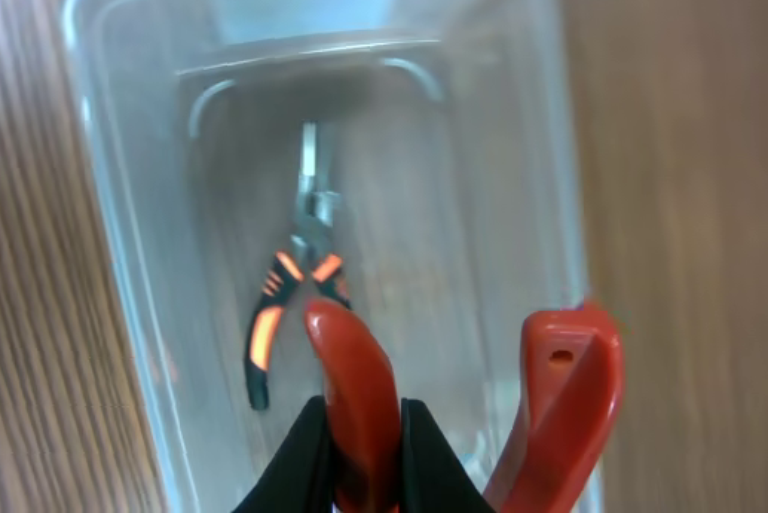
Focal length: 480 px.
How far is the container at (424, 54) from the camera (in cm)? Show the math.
Physical size ≈ 28.3 cm
Edge pixels: (110, 249), (577, 204)
Size in the image = √((577 − 110)² + (249 − 204)²) = 469 px
Distance = focal length × physical size ÷ size in the image = 480 × 28.3 ÷ 469 = 29.0 cm
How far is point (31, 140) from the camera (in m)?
0.257
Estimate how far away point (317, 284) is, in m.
0.288
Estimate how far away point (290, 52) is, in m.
0.272
